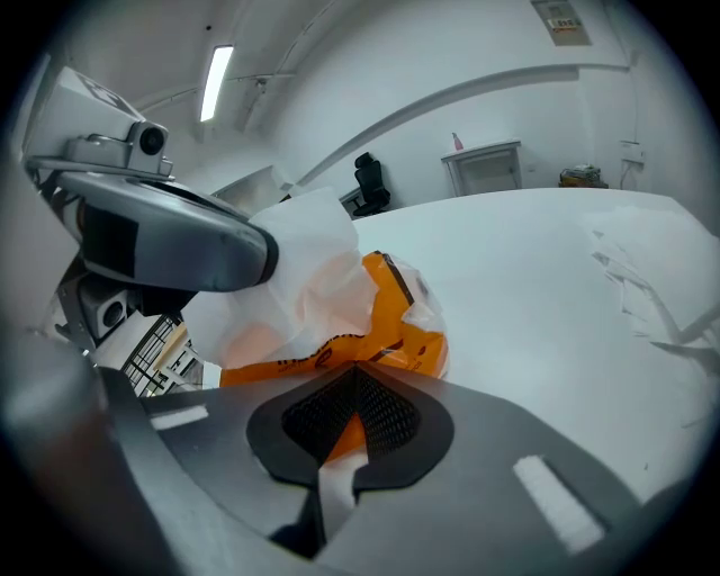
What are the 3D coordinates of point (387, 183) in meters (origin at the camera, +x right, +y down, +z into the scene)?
(0.361, -1.365, 2.167)

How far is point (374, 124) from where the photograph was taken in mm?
1603

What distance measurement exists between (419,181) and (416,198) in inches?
9.25

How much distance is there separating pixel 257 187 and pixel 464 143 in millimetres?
4346

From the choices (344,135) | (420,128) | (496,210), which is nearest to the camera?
(496,210)

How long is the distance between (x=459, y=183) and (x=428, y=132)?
67.9 cm

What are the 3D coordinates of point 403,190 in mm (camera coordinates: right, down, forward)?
(567, -1242, 2122)

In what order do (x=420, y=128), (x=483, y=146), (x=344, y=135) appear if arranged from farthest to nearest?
(x=344, y=135) > (x=420, y=128) > (x=483, y=146)

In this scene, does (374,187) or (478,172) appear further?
(374,187)

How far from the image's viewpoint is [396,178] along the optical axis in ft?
6.700

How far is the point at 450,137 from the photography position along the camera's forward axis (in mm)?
1358

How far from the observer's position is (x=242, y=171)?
2355mm

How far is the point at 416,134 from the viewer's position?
1507 mm

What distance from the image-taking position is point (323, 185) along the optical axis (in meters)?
2.747

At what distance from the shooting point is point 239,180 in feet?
7.814

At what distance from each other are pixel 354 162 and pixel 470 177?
1547 millimetres

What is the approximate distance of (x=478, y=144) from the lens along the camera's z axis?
1241 mm

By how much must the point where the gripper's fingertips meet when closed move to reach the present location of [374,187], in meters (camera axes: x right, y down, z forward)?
(0.175, -1.332, 2.019)

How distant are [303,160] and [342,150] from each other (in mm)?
850

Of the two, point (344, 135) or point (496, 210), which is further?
point (344, 135)

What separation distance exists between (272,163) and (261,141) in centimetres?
52.6

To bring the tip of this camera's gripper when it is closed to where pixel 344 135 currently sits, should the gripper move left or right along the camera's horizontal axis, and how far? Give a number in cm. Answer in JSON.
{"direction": "left", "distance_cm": 21.8}

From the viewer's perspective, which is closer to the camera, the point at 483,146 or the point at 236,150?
the point at 483,146

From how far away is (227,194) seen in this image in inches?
137.96

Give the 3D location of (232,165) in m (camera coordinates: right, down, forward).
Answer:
(-2.266, -2.038, 2.212)

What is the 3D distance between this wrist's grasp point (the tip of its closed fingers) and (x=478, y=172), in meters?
2.227
